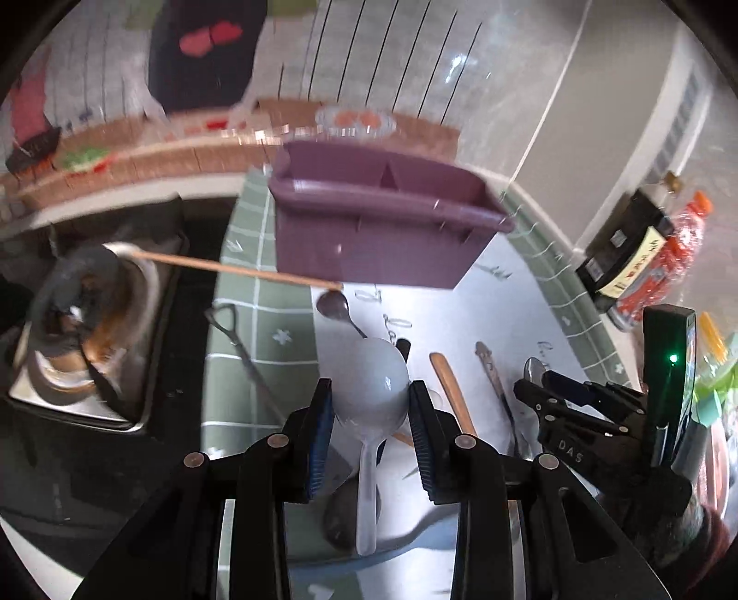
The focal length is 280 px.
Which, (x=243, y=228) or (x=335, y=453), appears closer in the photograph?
(x=335, y=453)

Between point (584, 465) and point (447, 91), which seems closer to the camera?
point (584, 465)

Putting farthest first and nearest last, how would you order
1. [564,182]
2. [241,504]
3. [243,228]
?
[564,182] → [243,228] → [241,504]

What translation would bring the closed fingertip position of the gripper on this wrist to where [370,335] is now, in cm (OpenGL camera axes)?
(0.0, 1.5, -10.4)

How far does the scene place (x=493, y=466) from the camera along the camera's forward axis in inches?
2.42

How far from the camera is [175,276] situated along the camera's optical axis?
0.696 ft

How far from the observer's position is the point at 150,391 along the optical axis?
5.89 inches

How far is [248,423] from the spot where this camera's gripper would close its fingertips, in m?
0.093

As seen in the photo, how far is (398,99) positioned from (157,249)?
363 mm

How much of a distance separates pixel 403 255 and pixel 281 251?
4.01 inches

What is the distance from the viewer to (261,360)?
0.638ft

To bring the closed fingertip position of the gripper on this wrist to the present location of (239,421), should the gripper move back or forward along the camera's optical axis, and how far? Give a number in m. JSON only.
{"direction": "forward", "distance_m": 0.030}

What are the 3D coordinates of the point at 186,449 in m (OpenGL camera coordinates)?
(-0.117, -0.088, -0.137)

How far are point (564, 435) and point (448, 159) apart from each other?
0.429 meters

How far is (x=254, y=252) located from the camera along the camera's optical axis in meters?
0.255

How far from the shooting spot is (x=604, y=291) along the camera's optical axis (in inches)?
12.62

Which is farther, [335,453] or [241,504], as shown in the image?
[335,453]

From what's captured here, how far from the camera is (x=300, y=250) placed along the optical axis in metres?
0.219

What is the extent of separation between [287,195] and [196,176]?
0.297 meters

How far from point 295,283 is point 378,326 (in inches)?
3.24

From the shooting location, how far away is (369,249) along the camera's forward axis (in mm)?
228

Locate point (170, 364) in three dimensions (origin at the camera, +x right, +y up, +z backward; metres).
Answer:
(-0.145, -0.038, -0.167)

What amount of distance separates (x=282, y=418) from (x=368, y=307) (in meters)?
0.124

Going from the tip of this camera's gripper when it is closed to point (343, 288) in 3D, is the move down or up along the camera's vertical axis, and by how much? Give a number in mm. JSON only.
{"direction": "up", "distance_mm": 56}

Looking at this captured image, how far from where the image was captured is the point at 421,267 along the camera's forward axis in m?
0.256

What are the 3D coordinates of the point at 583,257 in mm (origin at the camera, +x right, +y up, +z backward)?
(337, 86, -351)

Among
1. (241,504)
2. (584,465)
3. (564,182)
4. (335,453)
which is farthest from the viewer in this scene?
(564,182)
